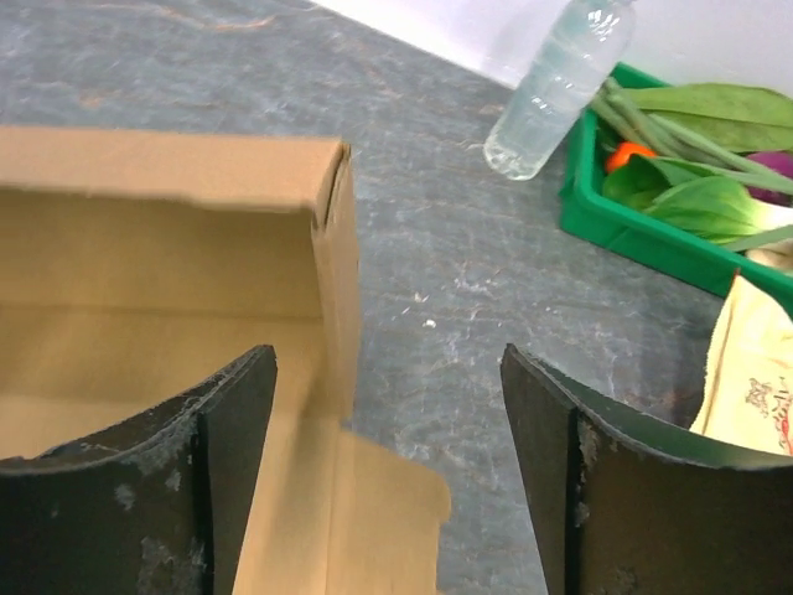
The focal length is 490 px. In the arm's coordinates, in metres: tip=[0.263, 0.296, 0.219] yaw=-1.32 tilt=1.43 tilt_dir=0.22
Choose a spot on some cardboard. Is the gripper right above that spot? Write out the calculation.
Cardboard: pixel (164, 253)
Going straight down, the gripper lands at: (349, 421)
Error right in the image: about -0.083 m
Error up in the image: about 0.057 m
Image right, in the arm's axes = (cos(yaw), sin(yaw)) = (cos(-1.32), sin(-1.32)) = (0.248, -0.969)
Image up, in the arm's axes = (-sin(yaw), cos(yaw)) = (0.969, 0.248)
Move = error right * image right + error up * image up = -0.083 * (0.248, -0.969) + 0.057 * (0.969, 0.248) = (0.035, 0.095) m
Target = tip + move = (0.263, 0.296) + (0.035, 0.095) = (0.298, 0.391) m
Length of the move = sqrt(0.035^2 + 0.095^2) = 0.101 m
Lined up (within 0.02 m)? 0.101 >= 0.02, so no
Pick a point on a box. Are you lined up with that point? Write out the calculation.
Box: pixel (592, 217)
Going straight down, the gripper lands at: (349, 421)
Error right in the image: about 0.242 m
Error up in the image: about 0.240 m
Image right, in the arm's axes = (cos(yaw), sin(yaw)) = (cos(-1.32), sin(-1.32)) = (0.248, -0.969)
Image up, in the arm's axes = (-sin(yaw), cos(yaw)) = (0.969, 0.248)
Move = error right * image right + error up * image up = 0.242 * (0.248, -0.969) + 0.240 * (0.969, 0.248) = (0.293, -0.175) m
Target = tip + move = (0.263, 0.296) + (0.293, -0.175) = (0.556, 0.121) m
Length of the move = sqrt(0.293^2 + (-0.175)^2) = 0.341 m
Lined up (within 0.02 m)? 0.341 >= 0.02, so no
